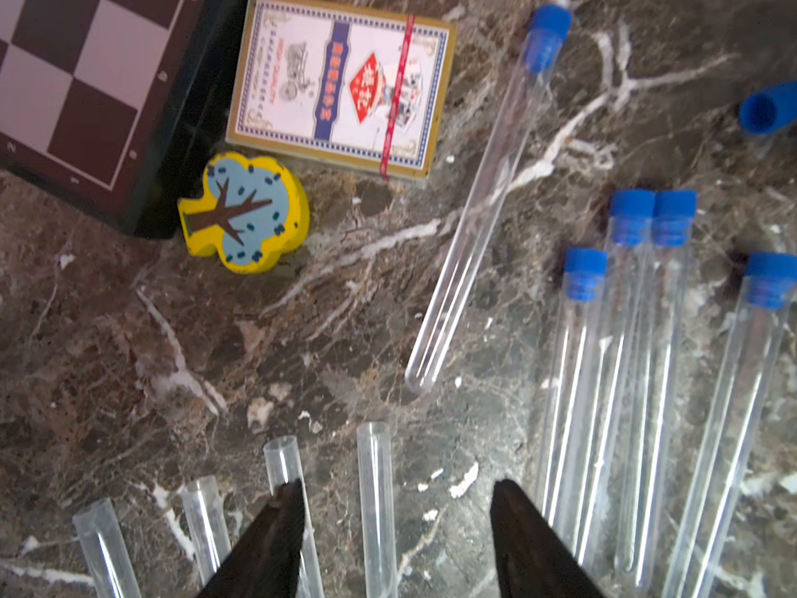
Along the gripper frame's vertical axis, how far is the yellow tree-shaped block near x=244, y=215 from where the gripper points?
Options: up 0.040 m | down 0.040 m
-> up 0.040 m
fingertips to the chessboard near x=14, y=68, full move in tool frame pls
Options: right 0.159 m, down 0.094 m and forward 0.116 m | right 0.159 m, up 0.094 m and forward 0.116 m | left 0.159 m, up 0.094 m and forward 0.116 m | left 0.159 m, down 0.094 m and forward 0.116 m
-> left 0.159 m, up 0.094 m and forward 0.116 m
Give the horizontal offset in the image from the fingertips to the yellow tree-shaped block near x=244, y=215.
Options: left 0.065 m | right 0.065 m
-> left 0.065 m
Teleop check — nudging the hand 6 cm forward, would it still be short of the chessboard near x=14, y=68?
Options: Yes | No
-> Yes
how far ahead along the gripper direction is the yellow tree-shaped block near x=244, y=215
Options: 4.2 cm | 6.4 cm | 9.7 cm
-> 9.7 cm
